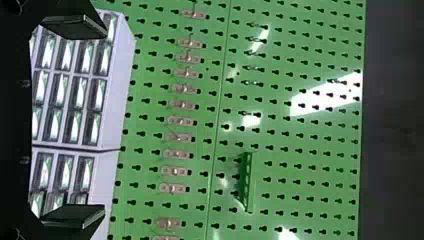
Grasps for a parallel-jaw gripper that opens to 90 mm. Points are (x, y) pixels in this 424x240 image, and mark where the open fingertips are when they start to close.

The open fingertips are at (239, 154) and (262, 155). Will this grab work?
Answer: No

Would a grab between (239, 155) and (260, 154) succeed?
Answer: No

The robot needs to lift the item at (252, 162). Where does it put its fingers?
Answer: [[237, 184], [260, 172]]

